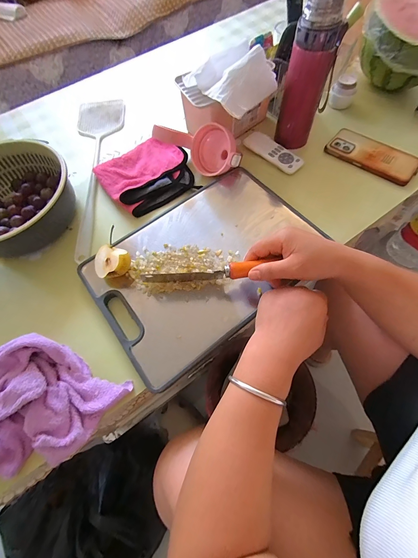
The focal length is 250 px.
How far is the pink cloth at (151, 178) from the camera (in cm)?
49.1
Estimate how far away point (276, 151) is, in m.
0.493
